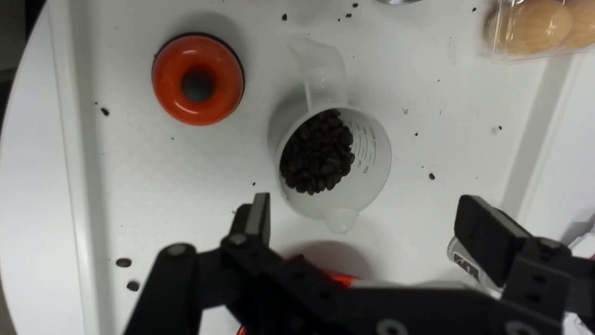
1. What's the range from the camera to the point at <259, 99>?
(A) 56 centimeters
(B) 8 centimeters
(C) 15 centimeters
(D) 29 centimeters
D
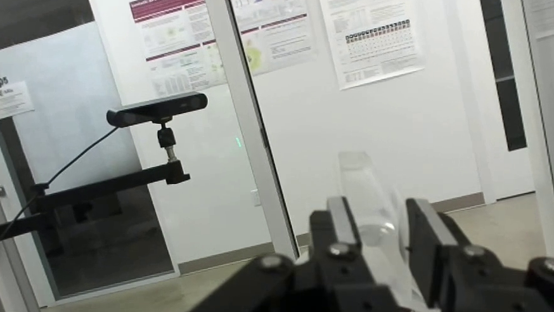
2. What's the range from the camera to the point at <15, 84>?
(A) 352 centimeters
(B) 177 centimeters
A
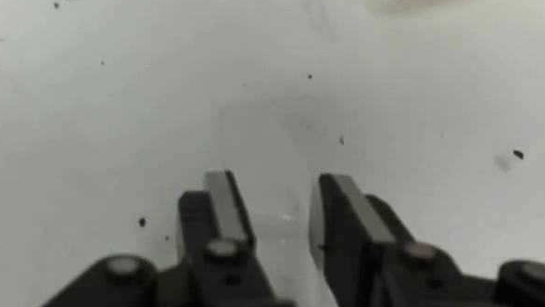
3. What's the range from the camera to the point at <472, 23>?
(A) 87 centimeters
(B) 32 centimeters
(C) 53 centimeters
B
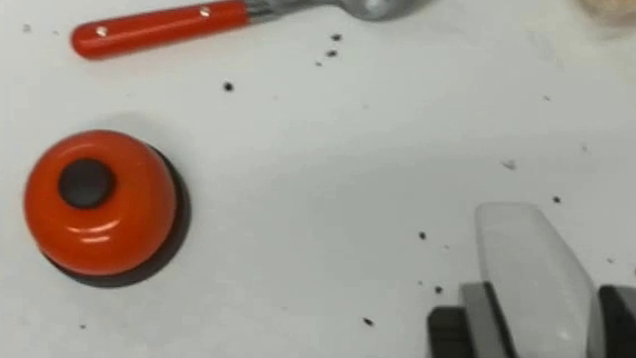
4. What's the range from the camera to the point at <40, 156>?
(A) 121 centimeters
(B) 40 centimeters
(C) 70 centimeters
(D) 23 centimeters
B
